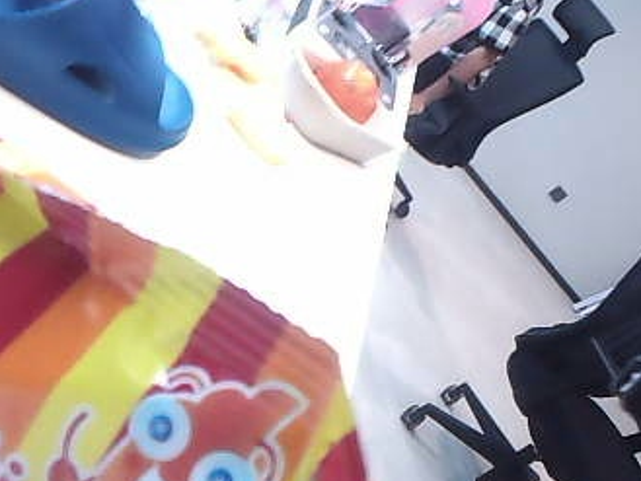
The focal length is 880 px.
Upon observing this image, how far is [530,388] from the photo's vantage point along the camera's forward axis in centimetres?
253.3

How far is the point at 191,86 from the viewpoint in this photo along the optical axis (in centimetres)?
66.2

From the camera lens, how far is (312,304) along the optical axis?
67.5 cm

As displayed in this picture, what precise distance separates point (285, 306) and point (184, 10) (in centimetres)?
27.9

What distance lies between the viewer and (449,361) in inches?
125.58

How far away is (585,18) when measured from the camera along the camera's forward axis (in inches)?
130.20

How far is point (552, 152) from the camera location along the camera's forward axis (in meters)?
5.110

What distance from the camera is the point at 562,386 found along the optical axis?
8.080ft

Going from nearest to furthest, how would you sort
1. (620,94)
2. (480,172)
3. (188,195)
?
(188,195)
(620,94)
(480,172)

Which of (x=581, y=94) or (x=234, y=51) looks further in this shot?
(x=581, y=94)

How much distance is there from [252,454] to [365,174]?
0.890 metres

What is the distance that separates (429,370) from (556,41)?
1.378m

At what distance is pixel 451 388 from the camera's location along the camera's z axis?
2884 millimetres

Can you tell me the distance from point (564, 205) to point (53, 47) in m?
5.014

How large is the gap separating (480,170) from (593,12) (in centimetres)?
203.9

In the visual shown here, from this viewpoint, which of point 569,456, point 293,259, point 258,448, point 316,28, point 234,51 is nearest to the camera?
point 258,448

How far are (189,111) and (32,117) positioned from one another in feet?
0.422

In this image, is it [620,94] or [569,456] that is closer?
[569,456]

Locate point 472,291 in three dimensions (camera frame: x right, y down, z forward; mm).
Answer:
(689, 231, 3977)

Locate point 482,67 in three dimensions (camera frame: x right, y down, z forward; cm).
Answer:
(60.4, -64.9, 324.4)

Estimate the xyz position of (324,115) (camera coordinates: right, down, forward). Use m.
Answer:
(0.004, -0.124, 0.874)

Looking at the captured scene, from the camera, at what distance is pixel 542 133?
505.7 cm

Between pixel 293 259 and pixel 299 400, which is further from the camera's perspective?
pixel 293 259
